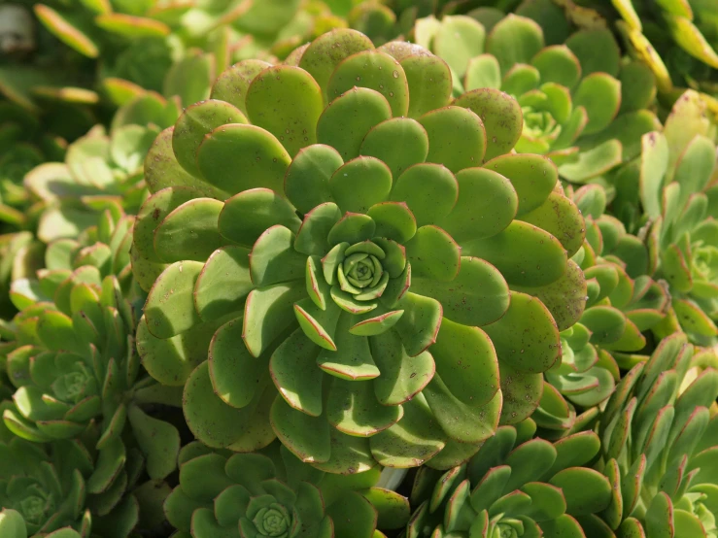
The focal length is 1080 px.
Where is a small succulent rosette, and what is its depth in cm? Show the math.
Pixel: (350, 258)
Opposite edges: (148, 161), (556, 355)
Apparent size = sqrt((556 - 148)**2 + (355 - 161)**2) = 452 px
Physical size ~ 20.0 cm
Depth = focal length * physical size / apparent size = 1080 * 20.0 / 452 = 47.8 cm
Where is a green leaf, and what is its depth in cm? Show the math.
Pixel: (464, 384)
Opposite edges: (458, 323), (470, 442)
Apparent size = sqrt((470 - 458)**2 + (442 - 323)**2) = 120 px
Physical size ~ 5.2 cm
Depth = focal length * physical size / apparent size = 1080 * 5.2 / 120 = 46.8 cm
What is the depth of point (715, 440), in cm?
52.0
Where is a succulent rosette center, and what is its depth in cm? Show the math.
Pixel: (359, 270)
Opposite edges: (343, 243), (376, 297)
Apparent size = sqrt((376 - 343)**2 + (297 - 243)**2) = 63 px
Physical size ~ 2.8 cm
Depth = focal length * physical size / apparent size = 1080 * 2.8 / 63 = 48.0 cm
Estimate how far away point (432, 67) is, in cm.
49.4
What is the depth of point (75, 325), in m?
0.547
